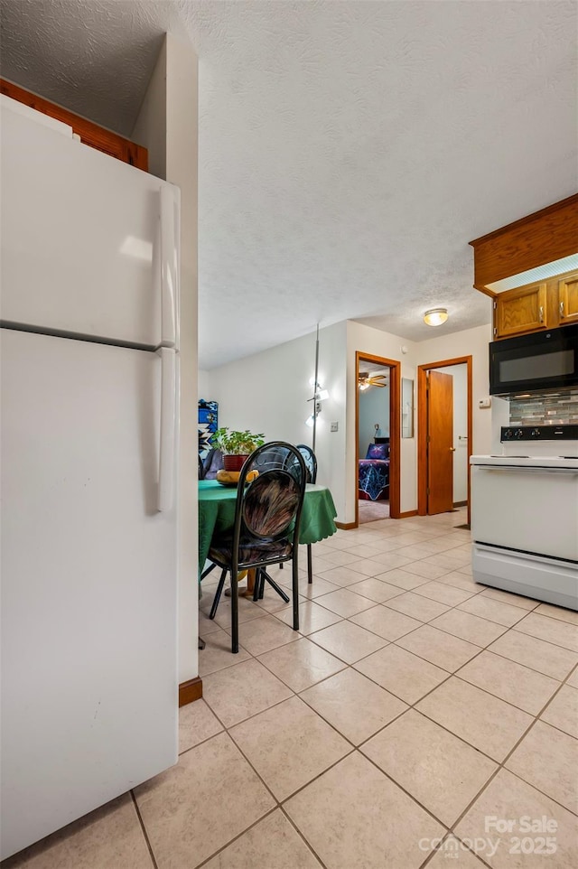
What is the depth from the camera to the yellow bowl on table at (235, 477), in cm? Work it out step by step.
Opposite edges: (216, 477), (257, 476)
Actual size parallel to the image plane ≈ 26.8 cm
Apparent size = √((257 - 216)² + (477 - 476)²) = 41 px
Focal length ≈ 360 px
Distance = focal length × actual size / apparent size = 360 × 26.8 / 41 = 235.3 cm
